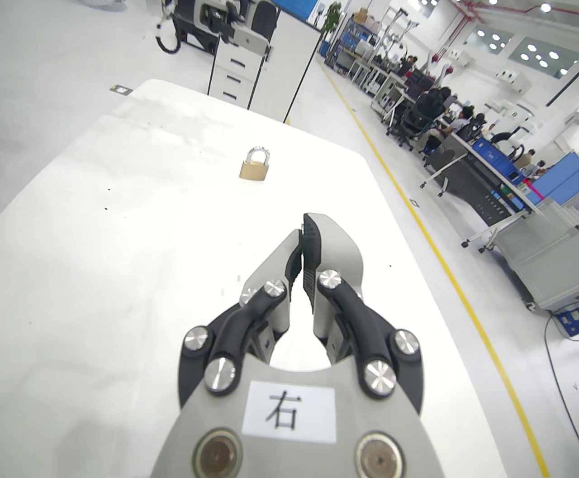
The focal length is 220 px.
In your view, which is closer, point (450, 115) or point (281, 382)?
point (281, 382)

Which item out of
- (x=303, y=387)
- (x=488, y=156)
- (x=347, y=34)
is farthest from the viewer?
(x=347, y=34)

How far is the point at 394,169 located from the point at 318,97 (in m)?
1.758

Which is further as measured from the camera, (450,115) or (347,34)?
(347,34)

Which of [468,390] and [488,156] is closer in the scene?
[468,390]

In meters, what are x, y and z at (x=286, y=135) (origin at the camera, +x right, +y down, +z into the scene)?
(-0.010, -0.234, 0.558)

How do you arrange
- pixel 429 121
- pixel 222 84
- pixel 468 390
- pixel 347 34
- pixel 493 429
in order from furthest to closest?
pixel 347 34 → pixel 429 121 → pixel 222 84 → pixel 493 429 → pixel 468 390

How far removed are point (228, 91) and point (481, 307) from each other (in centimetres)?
264.3

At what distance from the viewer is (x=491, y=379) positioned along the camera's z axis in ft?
3.871

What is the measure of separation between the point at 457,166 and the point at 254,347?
318.6 centimetres

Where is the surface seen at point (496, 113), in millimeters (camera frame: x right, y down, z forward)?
(2770, -1505, 2731)

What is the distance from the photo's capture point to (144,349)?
17.2cm

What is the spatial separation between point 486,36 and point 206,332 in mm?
7478

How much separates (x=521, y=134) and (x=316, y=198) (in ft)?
11.740

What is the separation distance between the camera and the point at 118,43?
6.821 feet

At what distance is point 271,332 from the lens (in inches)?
3.30

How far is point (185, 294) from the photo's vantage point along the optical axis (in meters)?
0.214

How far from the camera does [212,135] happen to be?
43.2cm

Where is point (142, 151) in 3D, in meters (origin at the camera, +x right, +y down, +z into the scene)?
(-0.233, -0.117, 0.330)

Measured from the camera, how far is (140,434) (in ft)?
0.449

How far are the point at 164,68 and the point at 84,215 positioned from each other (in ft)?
8.522

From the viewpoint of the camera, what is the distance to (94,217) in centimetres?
23.1

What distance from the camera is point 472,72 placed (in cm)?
470.9
